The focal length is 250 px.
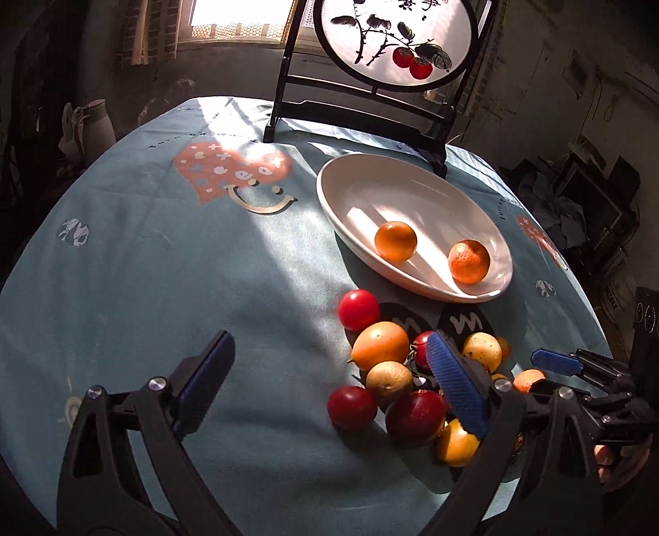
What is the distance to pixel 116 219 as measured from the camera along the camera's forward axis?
0.180 meters

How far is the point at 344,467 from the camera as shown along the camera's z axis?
0.378 ft

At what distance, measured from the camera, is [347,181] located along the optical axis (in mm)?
307

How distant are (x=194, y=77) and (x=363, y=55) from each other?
0.827m

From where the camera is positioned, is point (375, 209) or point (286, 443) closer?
point (286, 443)

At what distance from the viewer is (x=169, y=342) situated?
0.456 feet

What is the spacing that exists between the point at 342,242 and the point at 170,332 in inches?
6.75

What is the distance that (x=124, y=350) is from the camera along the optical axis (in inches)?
4.80

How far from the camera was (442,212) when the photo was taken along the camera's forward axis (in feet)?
1.104

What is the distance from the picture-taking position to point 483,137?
1023 mm

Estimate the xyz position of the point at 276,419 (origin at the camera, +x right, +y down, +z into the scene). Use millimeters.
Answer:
(-32, 95, 128)

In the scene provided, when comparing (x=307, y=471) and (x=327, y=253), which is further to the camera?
(x=327, y=253)

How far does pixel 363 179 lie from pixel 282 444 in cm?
30.9

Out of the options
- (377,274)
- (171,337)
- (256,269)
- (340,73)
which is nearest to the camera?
(171,337)

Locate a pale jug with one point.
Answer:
[88,128]

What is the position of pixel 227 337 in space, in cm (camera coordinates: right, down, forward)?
(-4.5, 3.3, 10.2)

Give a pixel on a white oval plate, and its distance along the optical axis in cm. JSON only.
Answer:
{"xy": [358, 177], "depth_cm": 32.2}

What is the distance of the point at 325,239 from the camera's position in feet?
0.799

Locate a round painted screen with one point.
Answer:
(395,37)

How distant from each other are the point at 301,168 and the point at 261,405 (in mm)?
283
